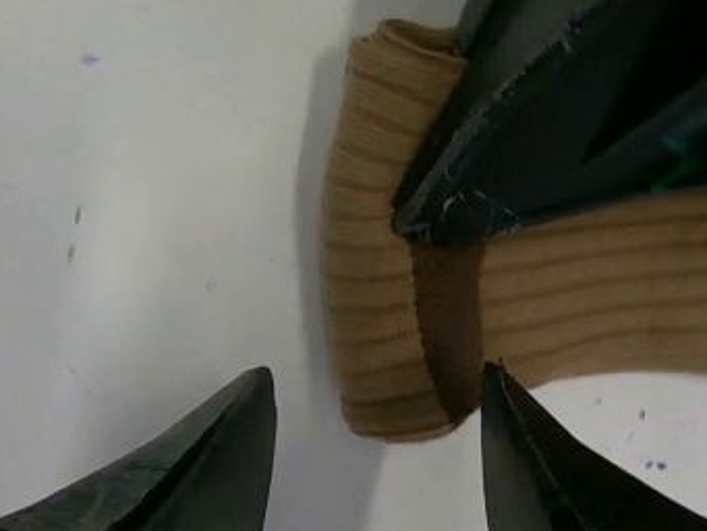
What depth would a depth sensor at the camera report for the spot at pixel (438, 334), in cm?
17.0 cm

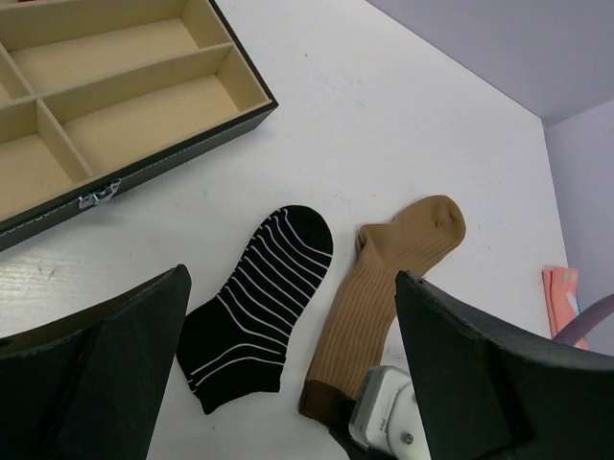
What depth would a depth sensor at the camera report for the spot at pixel (214, 15), in cm?
31.8 cm

